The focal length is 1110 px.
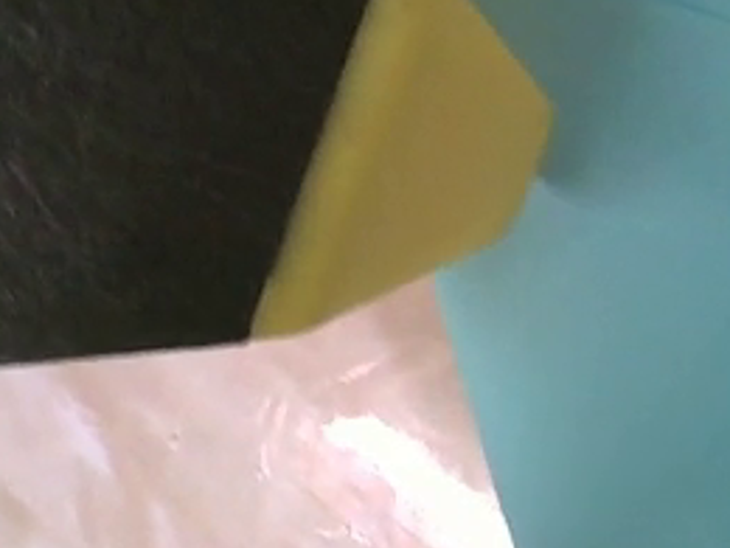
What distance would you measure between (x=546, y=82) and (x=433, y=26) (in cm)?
5.1

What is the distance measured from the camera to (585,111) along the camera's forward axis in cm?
12.7

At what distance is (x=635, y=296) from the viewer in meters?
0.125

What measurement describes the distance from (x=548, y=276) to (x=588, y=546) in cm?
3.1

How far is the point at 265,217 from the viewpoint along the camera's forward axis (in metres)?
0.079

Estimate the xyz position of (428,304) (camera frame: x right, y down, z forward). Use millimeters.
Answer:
(8, 4, 140)

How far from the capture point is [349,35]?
7.7cm

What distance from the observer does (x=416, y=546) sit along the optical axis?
141mm

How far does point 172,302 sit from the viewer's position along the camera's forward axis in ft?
0.258

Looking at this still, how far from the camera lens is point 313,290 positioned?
0.272 feet

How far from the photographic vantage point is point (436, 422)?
140mm

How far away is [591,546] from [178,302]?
2.74 inches

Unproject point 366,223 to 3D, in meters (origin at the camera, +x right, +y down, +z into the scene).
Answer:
(0.000, -0.004, 0.085)

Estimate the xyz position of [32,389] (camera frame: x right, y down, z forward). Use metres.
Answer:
(-0.056, 0.019, 0.183)

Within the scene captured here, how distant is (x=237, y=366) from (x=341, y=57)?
8.7 cm

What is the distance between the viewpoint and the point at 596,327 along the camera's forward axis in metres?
0.128

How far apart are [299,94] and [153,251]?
0.015 m
